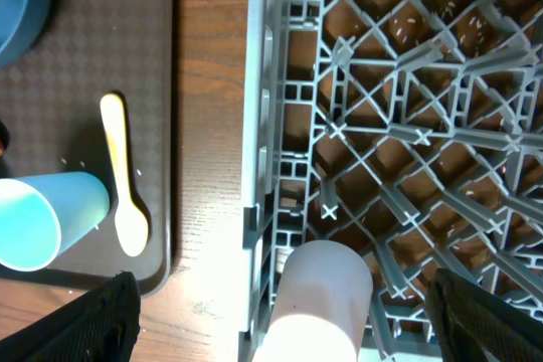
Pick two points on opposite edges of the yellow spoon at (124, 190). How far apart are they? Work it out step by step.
True size ≈ 16.1 cm
Edges: (105, 95), (138, 255)
Size in pixels = √((138 - 105)² + (255 - 95)²) = 163 px
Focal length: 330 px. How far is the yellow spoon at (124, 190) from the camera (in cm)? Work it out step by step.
Distance from the camera = focal length × true size / size in pixels = 330 × 16.1 / 163 = 32.6 cm
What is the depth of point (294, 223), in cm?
31.1
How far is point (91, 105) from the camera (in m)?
0.316
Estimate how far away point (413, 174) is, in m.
0.277
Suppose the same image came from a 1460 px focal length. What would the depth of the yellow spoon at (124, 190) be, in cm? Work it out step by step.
Distance from the camera = focal length × true size / size in pixels = 1460 × 16.1 / 163 = 144.2 cm
